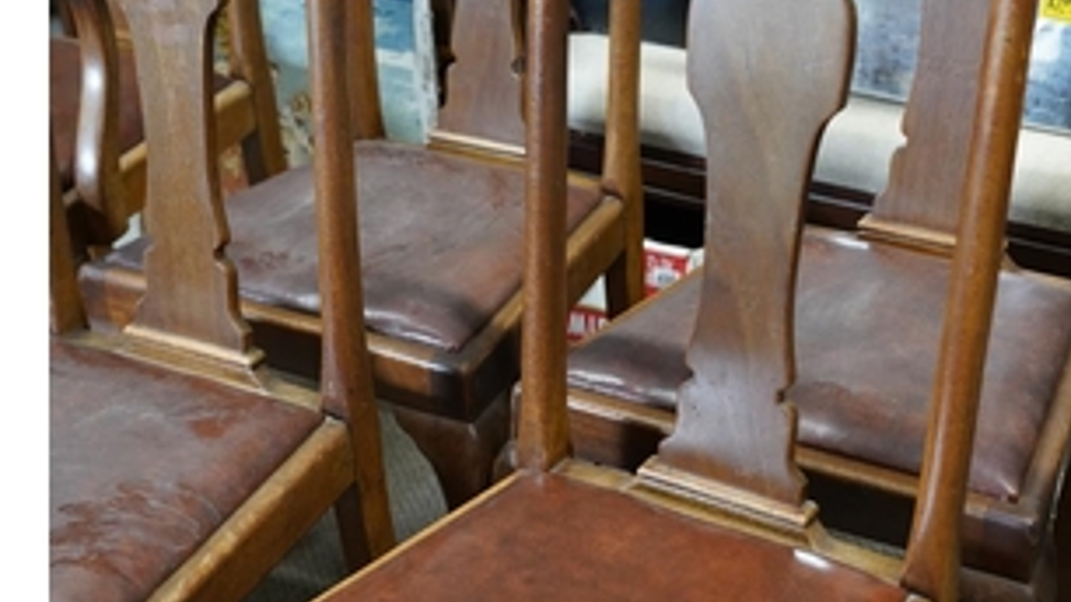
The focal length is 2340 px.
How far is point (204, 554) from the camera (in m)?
1.773
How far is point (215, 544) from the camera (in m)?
1.782
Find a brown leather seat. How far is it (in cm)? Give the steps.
Position in the image: (880, 376)
Edges: (586, 341), (1048, 411)
Size in pixels = √((1048 − 586)² + (411 − 341)²) = 467 px
Actual size ≈ 38.2 cm
Depth = focal length × actual size ÷ size in pixels = 2340 × 38.2 ÷ 467 = 191.4 cm
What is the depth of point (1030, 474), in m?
1.815
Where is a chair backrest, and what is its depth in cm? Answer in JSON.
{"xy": [785, 64], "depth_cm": 159.3}
